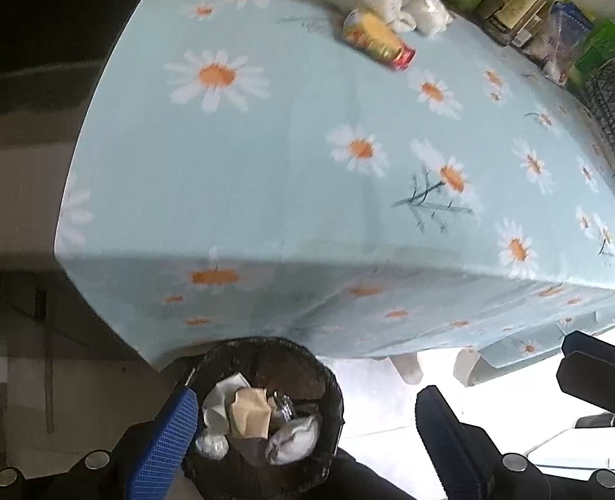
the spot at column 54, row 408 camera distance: 70.8 centimeters
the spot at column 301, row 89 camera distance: 21.7 centimeters
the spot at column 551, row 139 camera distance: 35.7 centimeters
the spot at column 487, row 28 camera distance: 42.6 centimeters
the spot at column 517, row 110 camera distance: 34.2 centimeters
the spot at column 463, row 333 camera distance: 48.0 centimeters
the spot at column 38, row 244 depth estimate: 13.0 centimeters
